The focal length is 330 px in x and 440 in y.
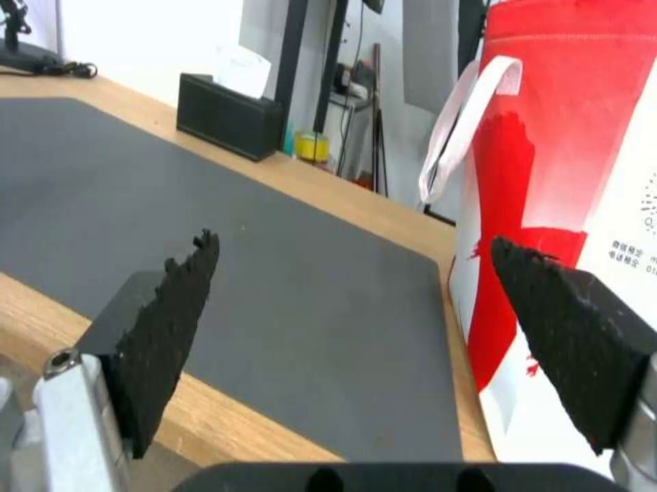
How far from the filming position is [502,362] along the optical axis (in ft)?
0.999

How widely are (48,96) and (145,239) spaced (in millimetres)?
490

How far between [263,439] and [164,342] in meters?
0.197

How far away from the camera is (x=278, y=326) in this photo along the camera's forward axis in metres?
0.362

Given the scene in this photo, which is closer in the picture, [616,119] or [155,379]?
[155,379]

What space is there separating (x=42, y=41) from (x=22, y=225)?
0.892 meters

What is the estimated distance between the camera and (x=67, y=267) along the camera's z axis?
0.331m

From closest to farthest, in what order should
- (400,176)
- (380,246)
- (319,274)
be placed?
(319,274) < (380,246) < (400,176)

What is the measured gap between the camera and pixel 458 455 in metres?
0.309

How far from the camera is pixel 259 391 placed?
0.297m

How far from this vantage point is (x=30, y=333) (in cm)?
27.3

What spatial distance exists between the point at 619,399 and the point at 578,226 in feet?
0.711

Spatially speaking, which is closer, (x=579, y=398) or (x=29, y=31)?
(x=579, y=398)

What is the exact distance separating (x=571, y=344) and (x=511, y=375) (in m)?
0.232

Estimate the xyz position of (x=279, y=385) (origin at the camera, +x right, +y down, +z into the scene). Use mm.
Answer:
(-45, 97, 307)

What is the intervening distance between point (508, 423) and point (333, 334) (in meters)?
0.184

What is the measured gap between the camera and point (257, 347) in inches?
13.07

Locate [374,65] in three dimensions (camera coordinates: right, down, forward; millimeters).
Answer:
(393, -1146, 2805)

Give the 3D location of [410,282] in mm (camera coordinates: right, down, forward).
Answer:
(130, 43, 525)

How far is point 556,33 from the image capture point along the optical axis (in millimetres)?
258

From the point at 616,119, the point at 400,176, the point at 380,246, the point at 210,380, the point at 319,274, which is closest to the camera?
the point at 616,119

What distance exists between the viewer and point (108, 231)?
1.283 feet

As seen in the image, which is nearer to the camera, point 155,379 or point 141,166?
point 155,379
